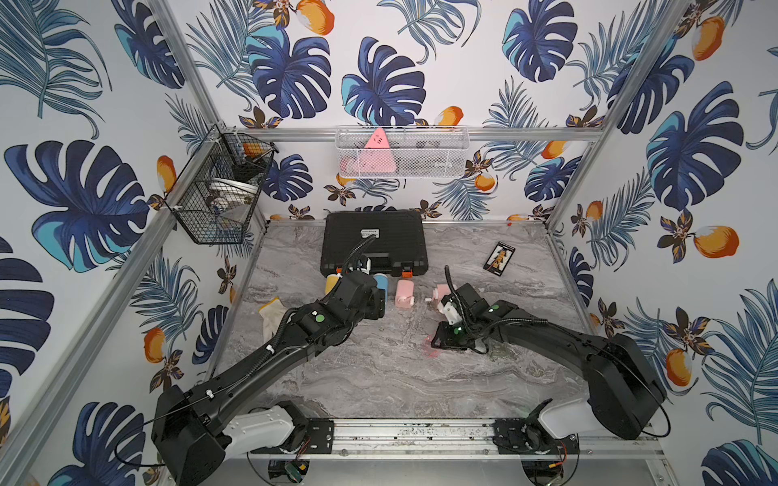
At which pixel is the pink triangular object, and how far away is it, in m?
(377, 157), 0.921 m
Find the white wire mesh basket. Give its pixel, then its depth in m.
(364, 151), 0.934 m
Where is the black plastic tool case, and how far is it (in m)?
(347, 235), 1.103 m
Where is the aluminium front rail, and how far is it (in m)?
(362, 438), 0.773 m
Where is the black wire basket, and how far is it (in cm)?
(214, 200), 85.0 cm
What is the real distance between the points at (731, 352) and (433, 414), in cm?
63.2
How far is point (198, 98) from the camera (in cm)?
84.7
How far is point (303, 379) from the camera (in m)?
0.857
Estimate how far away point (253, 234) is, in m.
1.221
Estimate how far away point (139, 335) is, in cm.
66.4
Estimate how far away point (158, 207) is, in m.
0.713
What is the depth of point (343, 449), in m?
0.744
